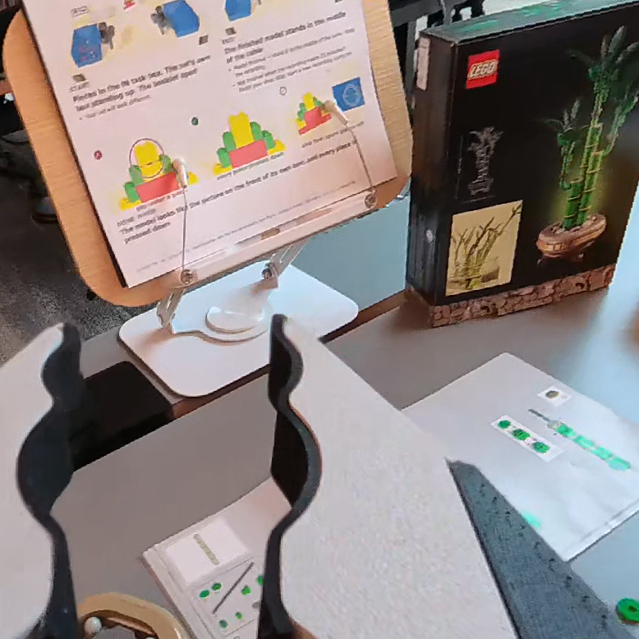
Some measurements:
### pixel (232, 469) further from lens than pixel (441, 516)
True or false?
True

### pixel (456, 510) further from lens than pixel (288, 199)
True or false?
False

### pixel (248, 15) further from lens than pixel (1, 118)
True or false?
False

